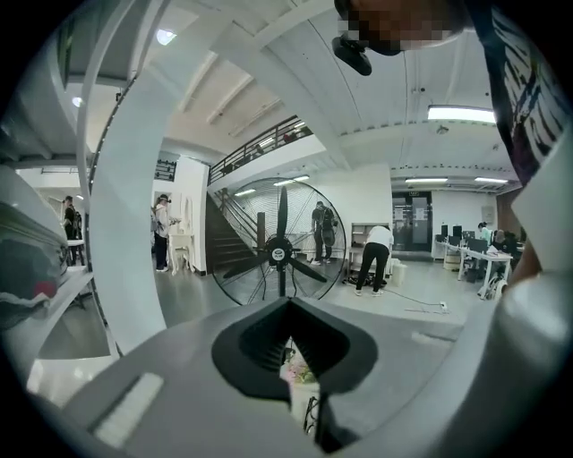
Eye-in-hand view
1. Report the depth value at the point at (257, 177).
368 centimeters
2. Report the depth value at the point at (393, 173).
310 centimeters
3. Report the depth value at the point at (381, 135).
167 centimeters
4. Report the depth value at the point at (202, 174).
212 centimeters
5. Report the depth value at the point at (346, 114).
152 centimeters
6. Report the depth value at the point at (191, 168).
257 centimeters
